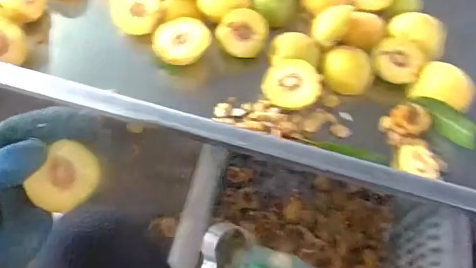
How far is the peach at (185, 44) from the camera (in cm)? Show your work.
Endpoints: (151, 41), (212, 41)
True span ≈ 7.3 cm
Span in the image = 212 − 151 = 61 px
Focal length ≈ 430 px
Depth = focal length × true span ÷ span in the image = 430 × 7.3 ÷ 61 = 51.5 cm
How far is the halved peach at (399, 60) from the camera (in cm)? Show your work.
Endpoints: (372, 60), (426, 60)
True span ≈ 6.5 cm
Span in the image = 426 − 372 = 54 px
Depth = focal length × true span ÷ span in the image = 430 × 6.5 ÷ 54 = 51.8 cm
